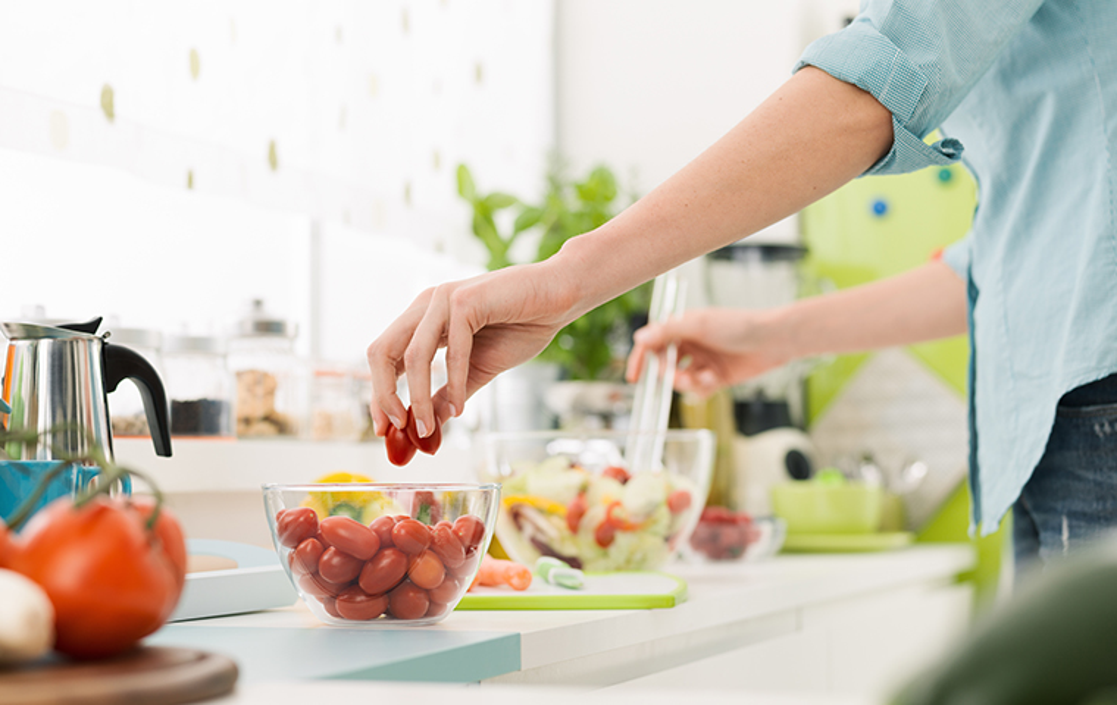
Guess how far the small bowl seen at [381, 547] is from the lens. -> 1.000 metres
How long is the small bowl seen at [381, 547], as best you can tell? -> 0.130 metres
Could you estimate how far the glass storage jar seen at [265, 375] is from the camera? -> 1.516 metres
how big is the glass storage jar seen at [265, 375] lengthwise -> 0.126 metres
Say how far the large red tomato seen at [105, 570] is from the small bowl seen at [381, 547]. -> 0.266 metres
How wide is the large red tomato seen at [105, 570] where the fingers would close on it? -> 0.082 metres
